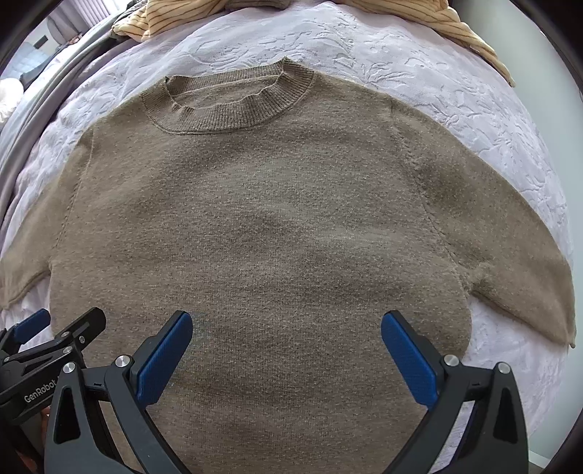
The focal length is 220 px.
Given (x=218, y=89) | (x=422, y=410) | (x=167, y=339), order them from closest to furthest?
(x=167, y=339) < (x=422, y=410) < (x=218, y=89)

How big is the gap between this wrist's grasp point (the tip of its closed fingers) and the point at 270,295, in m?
0.021

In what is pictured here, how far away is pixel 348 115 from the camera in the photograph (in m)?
0.169

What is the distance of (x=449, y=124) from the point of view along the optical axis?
0.563 ft

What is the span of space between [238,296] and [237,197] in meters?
0.071

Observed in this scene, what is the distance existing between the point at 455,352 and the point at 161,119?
36.0 centimetres

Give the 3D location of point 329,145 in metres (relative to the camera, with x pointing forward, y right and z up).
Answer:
(0.164, 0.035, 0.083)

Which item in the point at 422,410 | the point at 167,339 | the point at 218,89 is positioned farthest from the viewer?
the point at 218,89

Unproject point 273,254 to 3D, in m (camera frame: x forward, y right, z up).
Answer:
(0.147, -0.008, -0.004)

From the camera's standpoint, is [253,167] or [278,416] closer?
[278,416]

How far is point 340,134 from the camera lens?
0.542 ft

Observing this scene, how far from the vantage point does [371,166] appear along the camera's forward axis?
160mm

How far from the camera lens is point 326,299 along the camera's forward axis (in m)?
0.144

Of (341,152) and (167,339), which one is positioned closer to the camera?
(167,339)

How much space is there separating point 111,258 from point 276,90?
22.0 cm

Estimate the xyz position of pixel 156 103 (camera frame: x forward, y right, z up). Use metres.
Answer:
(0.190, -0.155, 0.171)

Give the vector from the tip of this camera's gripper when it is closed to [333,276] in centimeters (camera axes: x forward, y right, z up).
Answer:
(1.5, 3.0, 1.8)

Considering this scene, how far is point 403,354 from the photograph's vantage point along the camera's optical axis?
8.1 centimetres

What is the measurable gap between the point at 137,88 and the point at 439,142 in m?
0.382

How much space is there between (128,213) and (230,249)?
0.110 meters

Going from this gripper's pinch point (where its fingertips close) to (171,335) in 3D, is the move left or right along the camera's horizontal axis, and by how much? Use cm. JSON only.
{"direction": "left", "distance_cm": 5.3}

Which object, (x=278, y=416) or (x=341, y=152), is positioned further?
(x=341, y=152)

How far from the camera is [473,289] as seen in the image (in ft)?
0.459

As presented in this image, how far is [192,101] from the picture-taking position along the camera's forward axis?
191mm

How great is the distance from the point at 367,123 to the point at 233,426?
271 mm

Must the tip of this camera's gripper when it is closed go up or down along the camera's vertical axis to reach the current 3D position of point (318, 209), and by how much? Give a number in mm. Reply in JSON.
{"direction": "up", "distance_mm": 64}

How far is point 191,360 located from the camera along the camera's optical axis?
0.454 feet
